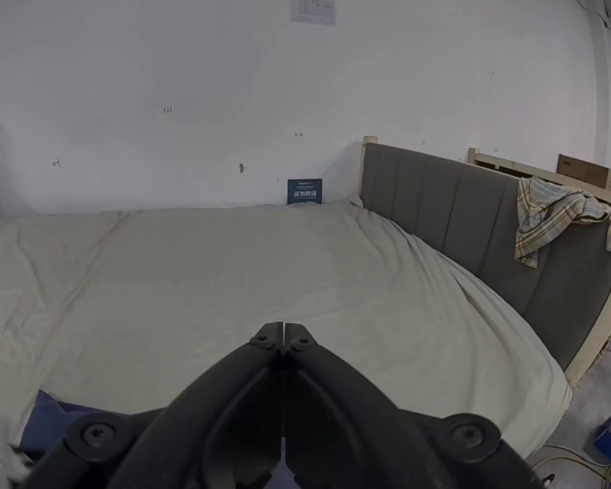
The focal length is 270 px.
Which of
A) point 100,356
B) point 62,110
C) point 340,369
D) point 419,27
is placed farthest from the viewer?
point 419,27

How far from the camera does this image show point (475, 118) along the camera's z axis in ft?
4.590

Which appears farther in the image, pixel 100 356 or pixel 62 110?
pixel 62 110

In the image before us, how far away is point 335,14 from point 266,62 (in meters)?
0.437

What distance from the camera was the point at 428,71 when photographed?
3.938 feet

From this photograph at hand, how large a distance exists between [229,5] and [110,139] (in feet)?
2.747

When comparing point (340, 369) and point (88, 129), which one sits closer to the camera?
point (340, 369)

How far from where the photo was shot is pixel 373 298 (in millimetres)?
608

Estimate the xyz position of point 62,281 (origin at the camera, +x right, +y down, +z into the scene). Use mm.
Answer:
(-648, 123, 520)

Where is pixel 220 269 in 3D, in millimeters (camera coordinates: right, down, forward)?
(-225, 71, 692)

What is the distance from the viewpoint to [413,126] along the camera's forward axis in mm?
1319

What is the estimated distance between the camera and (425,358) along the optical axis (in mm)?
447

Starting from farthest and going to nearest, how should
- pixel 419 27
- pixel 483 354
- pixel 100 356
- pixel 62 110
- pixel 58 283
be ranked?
pixel 419 27
pixel 62 110
pixel 58 283
pixel 483 354
pixel 100 356

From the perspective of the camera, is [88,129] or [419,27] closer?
[88,129]

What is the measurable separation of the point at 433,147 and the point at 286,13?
1.094m

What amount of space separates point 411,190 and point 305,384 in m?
0.903

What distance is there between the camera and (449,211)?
2.293 feet

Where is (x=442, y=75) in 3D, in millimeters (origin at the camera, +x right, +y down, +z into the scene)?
(826, -950, 1226)

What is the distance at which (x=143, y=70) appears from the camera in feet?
2.840

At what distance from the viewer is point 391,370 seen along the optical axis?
0.431m

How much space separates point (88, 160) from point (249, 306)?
43.95 inches

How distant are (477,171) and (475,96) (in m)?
1.242

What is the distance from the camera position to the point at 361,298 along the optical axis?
607mm
